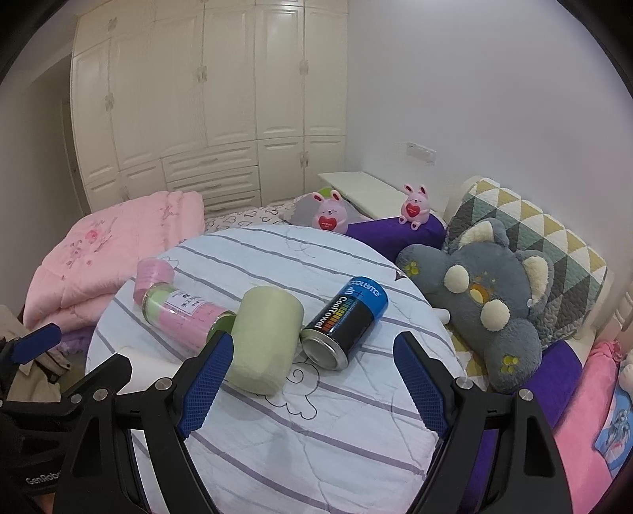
Depth reading at the grey plush cushion at [487, 301]?
57.7 cm

In this image, is the blue-black can over 10 cm away from the camera? (yes/no)
Yes

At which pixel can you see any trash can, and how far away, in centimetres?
Trash can not visible

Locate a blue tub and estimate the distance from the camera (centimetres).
Not found

Tell me how far into the scene the spot at pixel [216, 203] sits, measured from the camera.
188.5 cm

